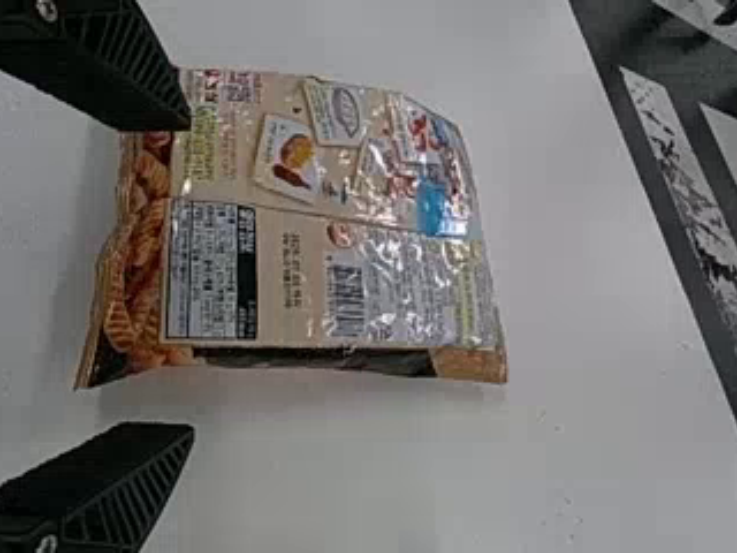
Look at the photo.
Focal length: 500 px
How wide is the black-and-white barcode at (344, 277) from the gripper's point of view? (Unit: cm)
2cm
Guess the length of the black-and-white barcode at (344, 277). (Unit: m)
0.03m
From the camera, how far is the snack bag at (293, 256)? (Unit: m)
0.22m
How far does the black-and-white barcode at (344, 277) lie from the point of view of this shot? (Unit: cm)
23cm
